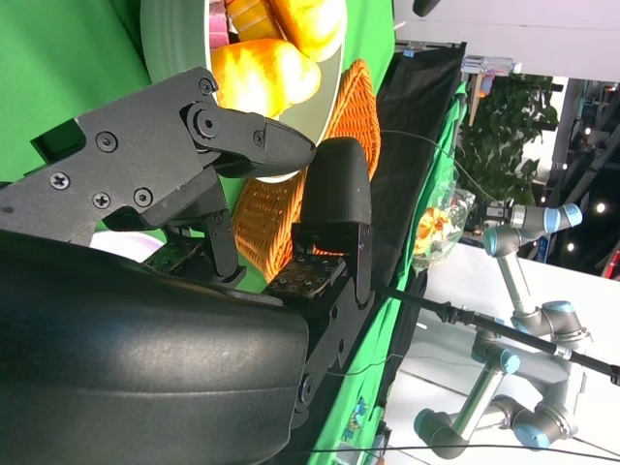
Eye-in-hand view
Is point (516, 305) located more distant from the camera compared to point (121, 300)? (Y/N)
Y.
Taking point (361, 96) as the closer one, how much farther is point (535, 168)?
Roughly 303.1 centimetres.
Give me the depth of point (260, 396).
Roughly 8.7 centimetres.
Tell me how far into the scene point (180, 430) sits, measured from the camera.
Roughly 7.1 centimetres.
Estimate the distance that separates point (361, 96) and point (260, 396).
Roughly 45.5 centimetres.
